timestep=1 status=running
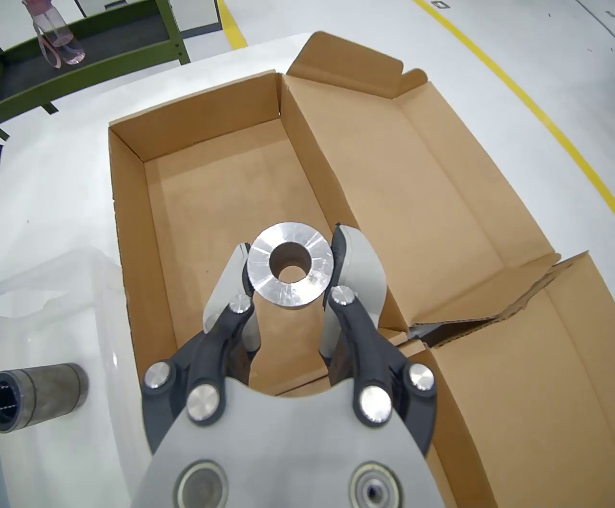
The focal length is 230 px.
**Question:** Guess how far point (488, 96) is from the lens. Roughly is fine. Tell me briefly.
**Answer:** Looks like 48 inches.

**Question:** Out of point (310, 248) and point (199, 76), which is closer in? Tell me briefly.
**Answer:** Point (310, 248).

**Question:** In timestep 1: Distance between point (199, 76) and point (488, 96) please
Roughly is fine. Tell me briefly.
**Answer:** Just about 64 inches.

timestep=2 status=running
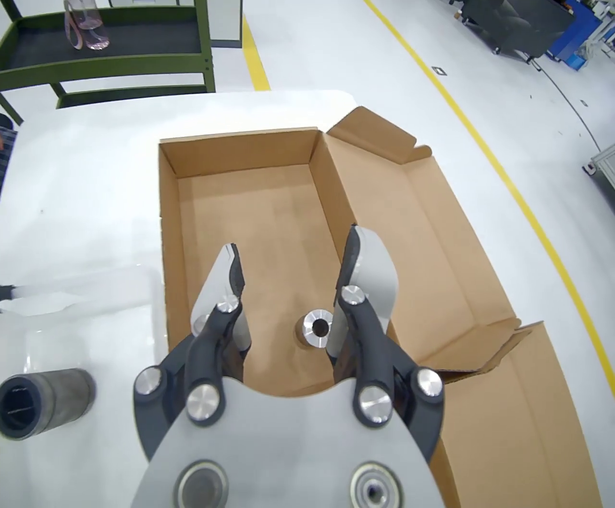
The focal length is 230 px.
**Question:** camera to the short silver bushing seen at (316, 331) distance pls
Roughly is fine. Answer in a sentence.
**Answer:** I'd estimate 9 inches.

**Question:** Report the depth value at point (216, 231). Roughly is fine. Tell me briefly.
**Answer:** 12 inches.

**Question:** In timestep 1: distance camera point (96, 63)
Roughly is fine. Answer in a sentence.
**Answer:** I'd say 24 inches.

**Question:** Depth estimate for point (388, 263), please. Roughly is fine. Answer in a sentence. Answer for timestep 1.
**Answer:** That's 8 inches.

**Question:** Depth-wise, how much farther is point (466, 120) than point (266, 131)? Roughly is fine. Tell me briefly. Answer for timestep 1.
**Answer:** 33 inches more distance.

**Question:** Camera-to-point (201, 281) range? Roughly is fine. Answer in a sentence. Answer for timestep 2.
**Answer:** I'd say 11 inches.

